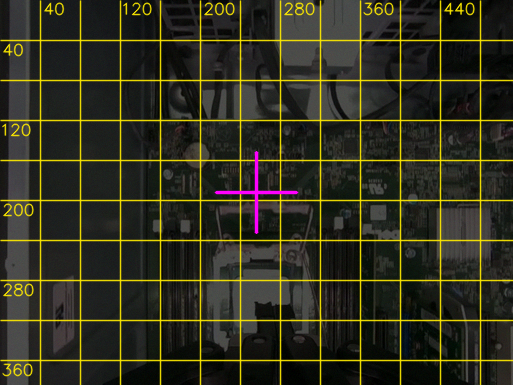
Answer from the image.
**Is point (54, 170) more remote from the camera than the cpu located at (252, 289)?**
no

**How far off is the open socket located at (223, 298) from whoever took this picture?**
0.253 meters

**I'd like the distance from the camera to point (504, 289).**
0.259 meters

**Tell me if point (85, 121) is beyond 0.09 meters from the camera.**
yes

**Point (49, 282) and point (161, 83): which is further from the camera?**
point (161, 83)

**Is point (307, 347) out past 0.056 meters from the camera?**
yes

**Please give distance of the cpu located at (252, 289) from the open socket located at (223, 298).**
0.026 meters

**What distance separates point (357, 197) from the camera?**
0.257 meters

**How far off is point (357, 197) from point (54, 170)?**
0.208 meters

